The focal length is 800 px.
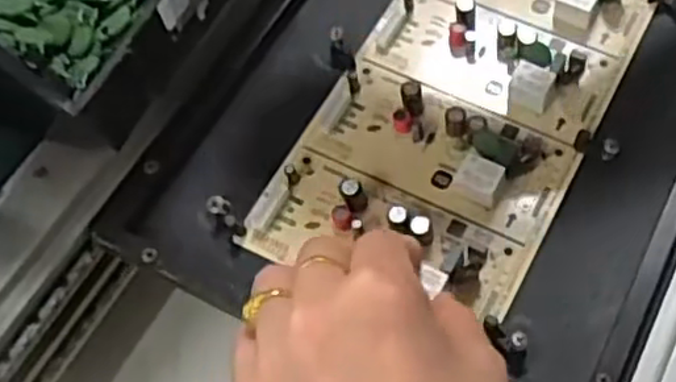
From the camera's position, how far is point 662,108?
1.209 ft

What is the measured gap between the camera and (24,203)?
390 mm

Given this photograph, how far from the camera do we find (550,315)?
0.333 metres

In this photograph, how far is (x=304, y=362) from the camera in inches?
9.98

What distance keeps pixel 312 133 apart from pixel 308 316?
0.145 metres

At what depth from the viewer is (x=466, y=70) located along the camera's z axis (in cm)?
39.8

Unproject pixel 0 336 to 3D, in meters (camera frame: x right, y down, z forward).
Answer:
(-0.138, 0.061, 0.365)

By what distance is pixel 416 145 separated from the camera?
37.8cm

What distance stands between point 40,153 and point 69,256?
5.5 centimetres

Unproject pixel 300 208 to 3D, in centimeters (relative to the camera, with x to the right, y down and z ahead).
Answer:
(-1.5, 0.8, 37.3)

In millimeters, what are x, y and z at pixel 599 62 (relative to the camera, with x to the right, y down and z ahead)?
(131, -64, 382)

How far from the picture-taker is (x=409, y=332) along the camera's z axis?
249 mm

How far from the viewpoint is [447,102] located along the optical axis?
389 millimetres

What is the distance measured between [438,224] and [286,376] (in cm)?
12.7

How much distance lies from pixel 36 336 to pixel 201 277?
3.06 inches

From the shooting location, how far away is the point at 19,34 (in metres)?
0.352
